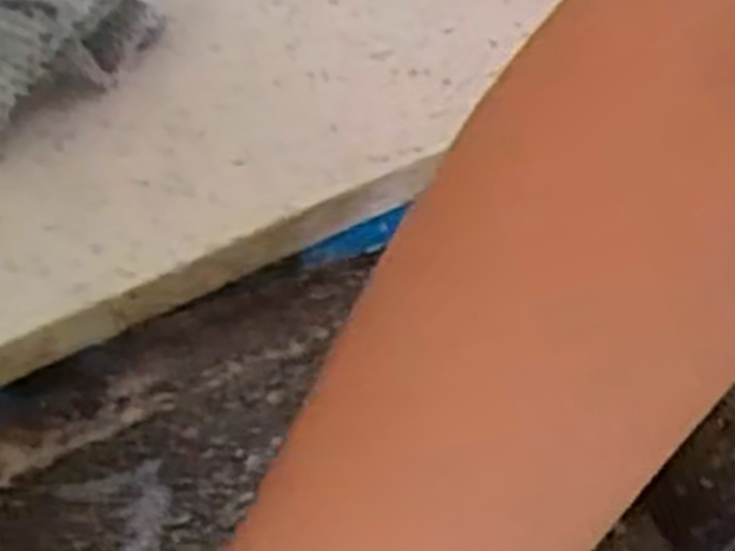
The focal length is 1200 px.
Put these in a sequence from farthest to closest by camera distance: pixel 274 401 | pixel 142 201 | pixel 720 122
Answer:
pixel 274 401 → pixel 142 201 → pixel 720 122

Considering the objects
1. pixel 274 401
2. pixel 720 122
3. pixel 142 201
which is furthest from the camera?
pixel 274 401

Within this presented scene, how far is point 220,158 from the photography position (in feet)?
1.03

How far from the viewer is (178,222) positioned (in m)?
0.30

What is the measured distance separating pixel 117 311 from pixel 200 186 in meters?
0.04

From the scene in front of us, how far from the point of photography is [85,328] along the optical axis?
0.938 feet

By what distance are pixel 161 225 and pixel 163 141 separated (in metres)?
0.03

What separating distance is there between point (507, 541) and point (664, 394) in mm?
45

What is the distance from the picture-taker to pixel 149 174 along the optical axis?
0.31 metres

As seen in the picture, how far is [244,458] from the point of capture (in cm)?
35.1

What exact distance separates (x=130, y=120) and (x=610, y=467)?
15.6 centimetres

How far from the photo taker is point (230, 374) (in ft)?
1.04

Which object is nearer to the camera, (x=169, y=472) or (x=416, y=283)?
(x=416, y=283)

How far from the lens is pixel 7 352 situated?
0.907 ft

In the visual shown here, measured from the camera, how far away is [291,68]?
33.8cm

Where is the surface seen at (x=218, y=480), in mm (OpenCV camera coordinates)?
(-44, 61, 353)

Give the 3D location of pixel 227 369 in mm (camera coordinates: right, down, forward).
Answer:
(-37, 25, 316)

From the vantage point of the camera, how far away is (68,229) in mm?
297

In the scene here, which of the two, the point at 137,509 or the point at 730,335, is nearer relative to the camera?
the point at 730,335

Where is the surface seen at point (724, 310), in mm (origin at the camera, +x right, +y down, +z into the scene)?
(73, 7, 247)

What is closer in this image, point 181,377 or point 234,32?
point 181,377

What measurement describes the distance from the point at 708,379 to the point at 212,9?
181mm

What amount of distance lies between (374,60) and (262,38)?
0.107 ft
